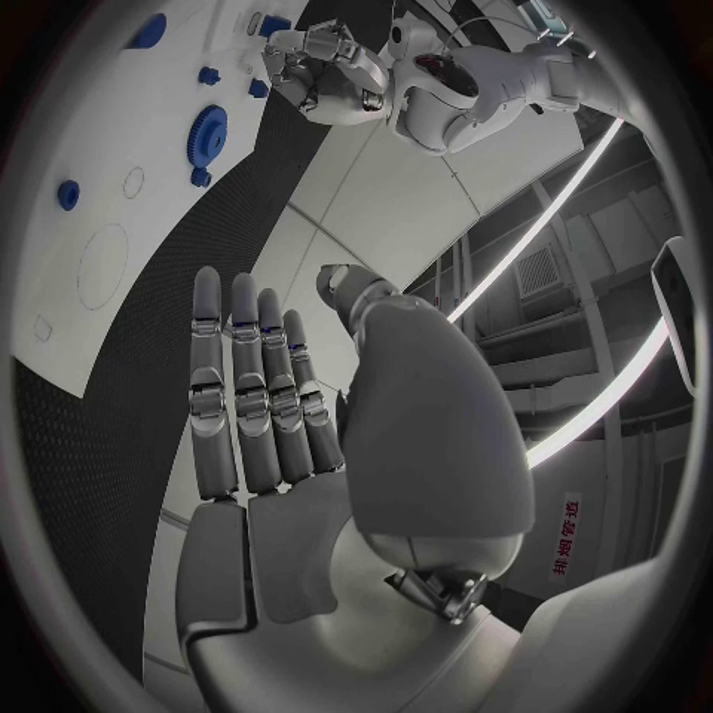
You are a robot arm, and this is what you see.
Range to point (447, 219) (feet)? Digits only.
4.6
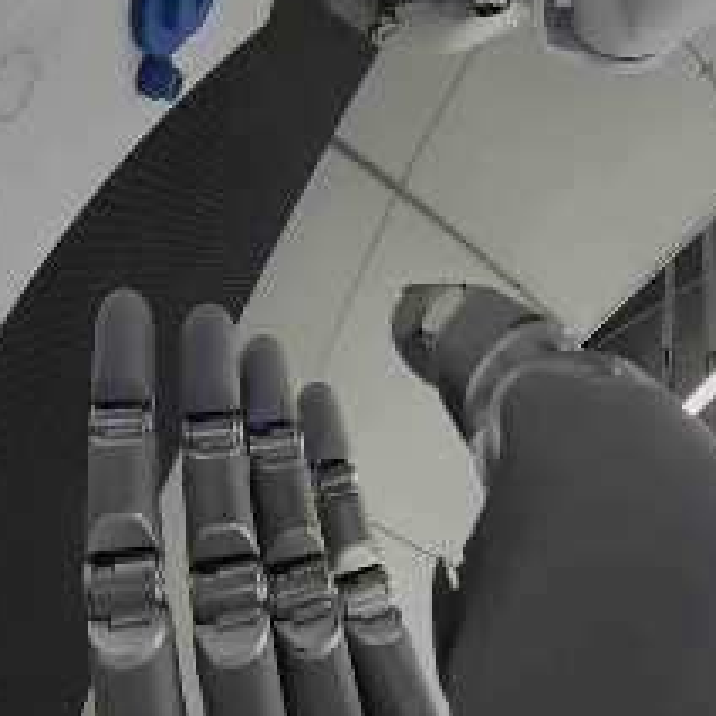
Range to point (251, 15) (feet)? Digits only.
1.1
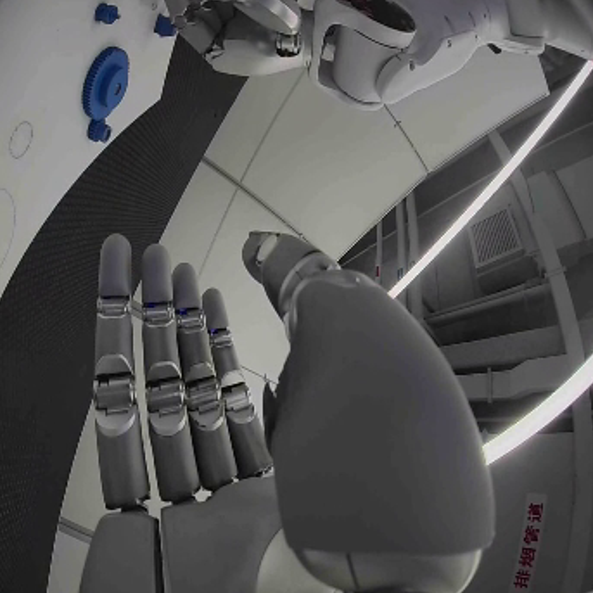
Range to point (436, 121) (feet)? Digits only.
4.2
